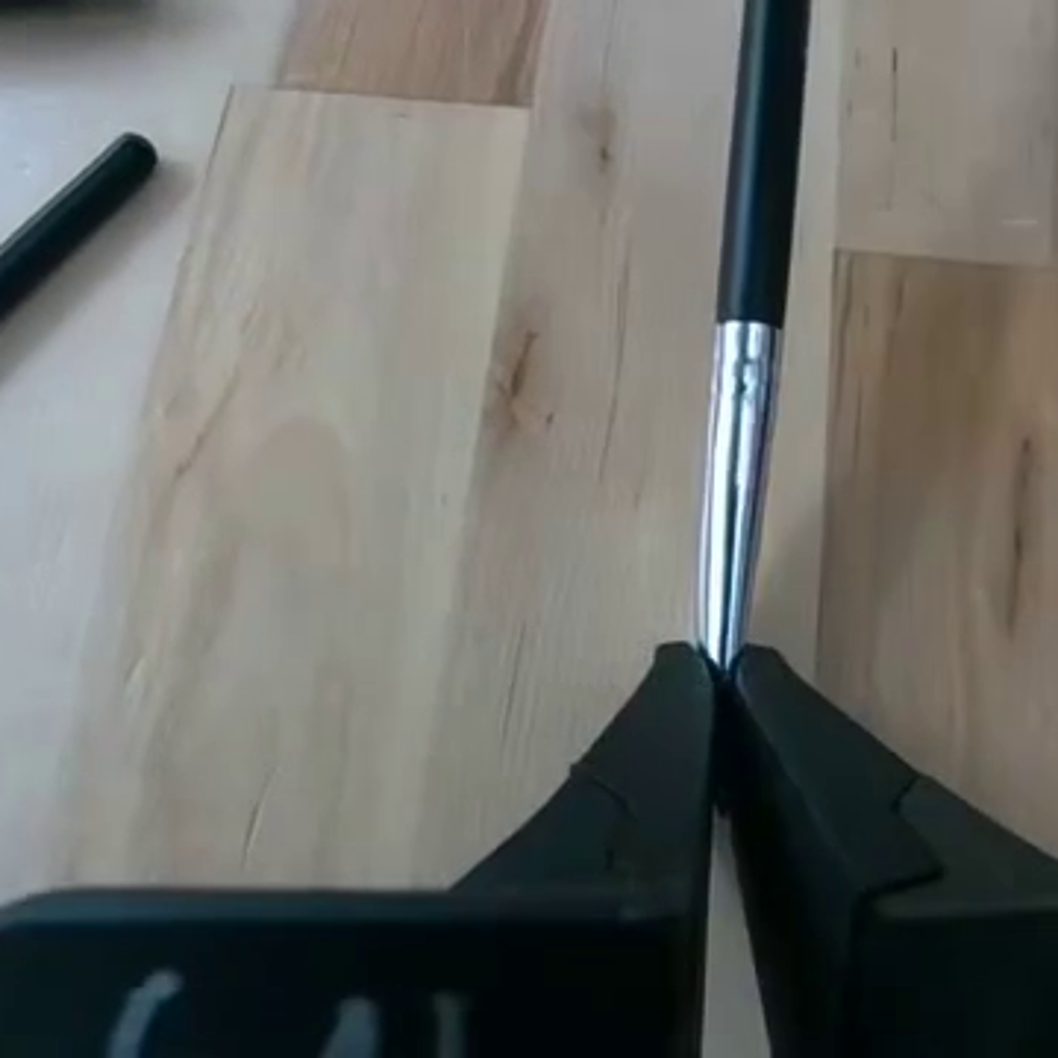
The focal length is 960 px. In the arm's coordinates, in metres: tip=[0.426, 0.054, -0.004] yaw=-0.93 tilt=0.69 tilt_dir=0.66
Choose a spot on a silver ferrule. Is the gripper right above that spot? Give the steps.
Silver ferrule: pixel (724, 603)
Spot straight below the gripper: (732, 701)
Gap right in the picture ≈ -0.002 m
Gap up in the picture ≈ 0.004 m
Picture right, in the arm's axes = (cos(yaw), sin(yaw)) = (cos(-0.93), sin(-0.93)) = (0.598, -0.802)
Picture up, in the arm's axes = (-sin(yaw), cos(yaw)) = (0.802, 0.598)
Move = gap right × picture right + gap up × picture up = -0.002 × (0.598, -0.802) + 0.004 × (0.802, 0.598) = (0.002, 0.004) m
Goal = tip + move = (0.426, 0.054) + (0.002, 0.004) = (0.428, 0.058) m
Length of the move = √(0.002² + 0.004²) = 0.004 m
Lined up (within 0.02 m)? 0.004 < 0.02, so yes
